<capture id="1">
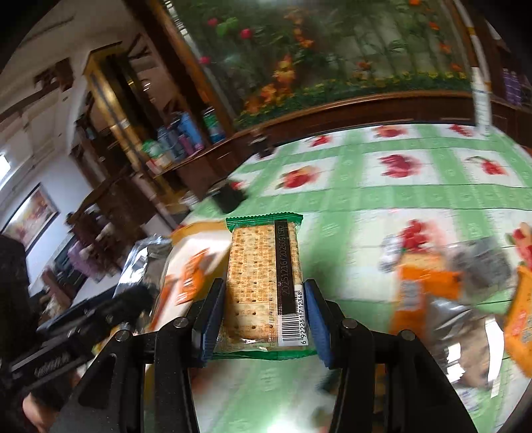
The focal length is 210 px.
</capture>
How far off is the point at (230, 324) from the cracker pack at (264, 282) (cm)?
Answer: Somewhere around 3.0 cm.
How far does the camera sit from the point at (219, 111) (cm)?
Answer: The camera is 129.4 cm from the point at (219, 111).
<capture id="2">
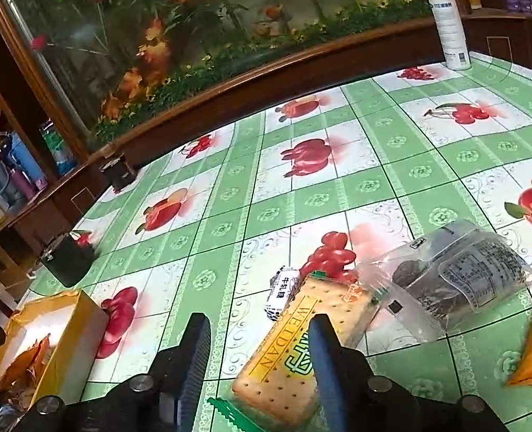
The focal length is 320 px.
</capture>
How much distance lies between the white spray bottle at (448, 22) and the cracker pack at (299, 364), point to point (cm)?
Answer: My estimate is 53.2 cm.
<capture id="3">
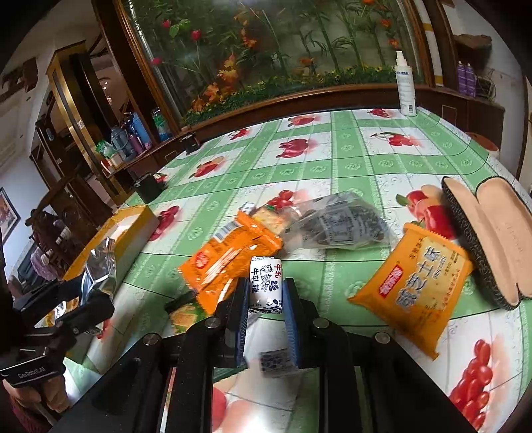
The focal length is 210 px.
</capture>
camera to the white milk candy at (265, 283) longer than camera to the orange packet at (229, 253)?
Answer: no
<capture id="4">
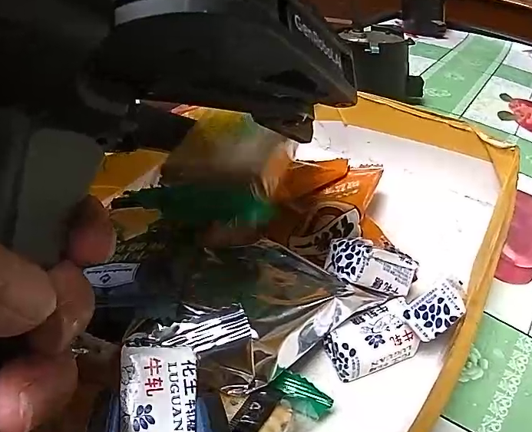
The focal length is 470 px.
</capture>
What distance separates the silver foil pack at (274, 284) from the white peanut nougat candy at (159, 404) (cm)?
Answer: Around 5.9 cm.
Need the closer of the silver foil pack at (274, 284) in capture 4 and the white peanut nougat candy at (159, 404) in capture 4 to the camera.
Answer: The closer one is the white peanut nougat candy.
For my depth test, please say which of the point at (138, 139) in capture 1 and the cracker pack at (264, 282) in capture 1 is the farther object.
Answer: The point at (138, 139) in capture 1 lies farther out.
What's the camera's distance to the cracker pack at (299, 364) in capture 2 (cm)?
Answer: Approximately 15.5 cm.
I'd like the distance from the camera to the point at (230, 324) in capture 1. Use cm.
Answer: The camera is 10.0 cm from the point at (230, 324) in capture 1.
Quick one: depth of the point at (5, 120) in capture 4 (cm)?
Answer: 7.7 cm or so.
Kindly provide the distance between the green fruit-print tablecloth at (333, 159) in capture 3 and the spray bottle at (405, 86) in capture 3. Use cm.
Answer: Best guess: 32.9 cm.
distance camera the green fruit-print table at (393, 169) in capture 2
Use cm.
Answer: About 29.2 cm from the camera.
